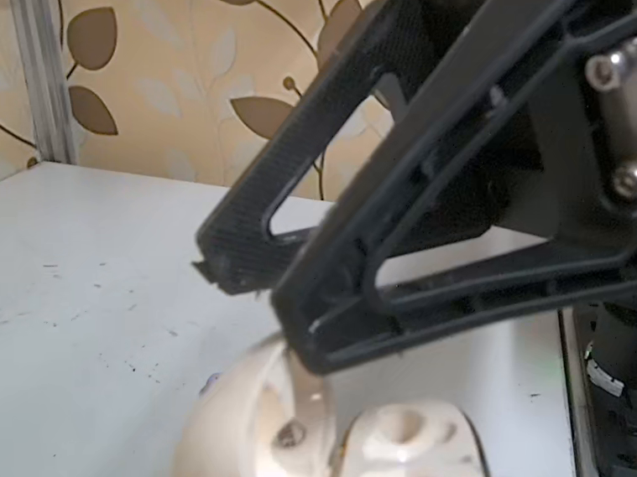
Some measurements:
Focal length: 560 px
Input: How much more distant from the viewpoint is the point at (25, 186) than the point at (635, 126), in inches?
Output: About 27.5 inches.
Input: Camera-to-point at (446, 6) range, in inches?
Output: About 5.1 inches.
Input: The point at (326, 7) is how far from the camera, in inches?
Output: About 28.0 inches.
